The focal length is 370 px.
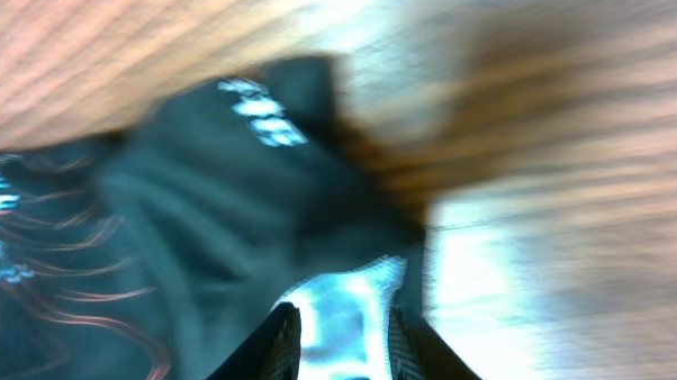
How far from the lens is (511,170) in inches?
4.06

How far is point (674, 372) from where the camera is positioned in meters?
0.114

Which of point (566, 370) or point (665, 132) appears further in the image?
point (566, 370)

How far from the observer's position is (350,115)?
0.109 m

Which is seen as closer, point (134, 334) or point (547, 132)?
point (547, 132)

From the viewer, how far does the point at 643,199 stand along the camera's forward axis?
9.7 cm

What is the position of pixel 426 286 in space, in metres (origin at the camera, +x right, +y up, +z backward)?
(0.031, -0.033, -0.126)

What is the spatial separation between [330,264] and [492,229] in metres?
0.052

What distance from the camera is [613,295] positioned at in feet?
0.359

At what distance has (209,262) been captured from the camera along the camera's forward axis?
0.124 metres

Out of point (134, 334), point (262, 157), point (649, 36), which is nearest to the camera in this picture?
point (649, 36)

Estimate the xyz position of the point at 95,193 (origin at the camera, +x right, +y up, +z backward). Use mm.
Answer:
(-89, -1, -134)

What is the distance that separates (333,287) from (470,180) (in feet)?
0.182

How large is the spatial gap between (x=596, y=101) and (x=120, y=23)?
0.465ft

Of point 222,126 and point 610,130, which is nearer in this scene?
point 610,130

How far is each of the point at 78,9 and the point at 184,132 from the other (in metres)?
0.054

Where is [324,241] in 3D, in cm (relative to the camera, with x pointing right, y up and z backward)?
(-0.4, -1.6, -11.5)

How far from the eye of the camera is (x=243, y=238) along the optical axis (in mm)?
120

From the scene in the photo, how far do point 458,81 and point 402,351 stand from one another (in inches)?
2.72

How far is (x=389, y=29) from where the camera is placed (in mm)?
97

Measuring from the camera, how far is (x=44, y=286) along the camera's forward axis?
0.477 feet

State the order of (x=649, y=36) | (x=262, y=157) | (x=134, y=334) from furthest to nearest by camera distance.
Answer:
(x=134, y=334), (x=262, y=157), (x=649, y=36)
